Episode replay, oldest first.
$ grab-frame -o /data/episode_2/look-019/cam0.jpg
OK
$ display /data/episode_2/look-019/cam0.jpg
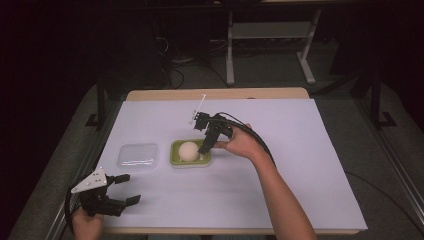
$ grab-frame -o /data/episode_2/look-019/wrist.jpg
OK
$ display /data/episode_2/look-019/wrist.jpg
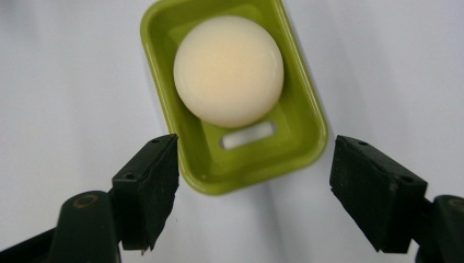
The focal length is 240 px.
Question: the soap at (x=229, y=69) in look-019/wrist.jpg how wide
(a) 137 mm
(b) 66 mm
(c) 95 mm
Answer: (b)

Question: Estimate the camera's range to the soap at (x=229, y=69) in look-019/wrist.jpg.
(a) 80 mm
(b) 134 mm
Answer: (b)

